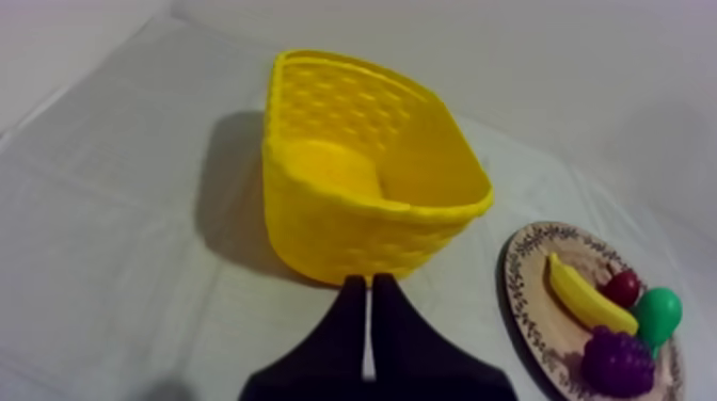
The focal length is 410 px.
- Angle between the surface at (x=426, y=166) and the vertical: 13 degrees
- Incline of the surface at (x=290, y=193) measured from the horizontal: 79 degrees
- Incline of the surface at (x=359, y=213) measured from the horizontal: 86 degrees
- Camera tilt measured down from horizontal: 39 degrees
